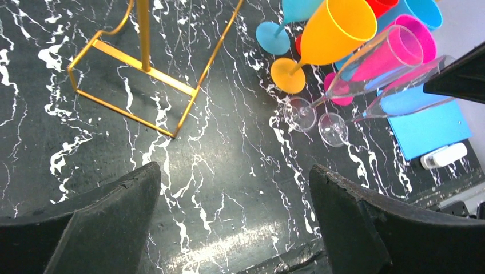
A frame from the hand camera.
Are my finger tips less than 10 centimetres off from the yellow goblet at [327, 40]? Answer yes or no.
No.
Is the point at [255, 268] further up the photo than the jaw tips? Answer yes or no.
No.
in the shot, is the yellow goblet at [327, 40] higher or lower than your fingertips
Higher.
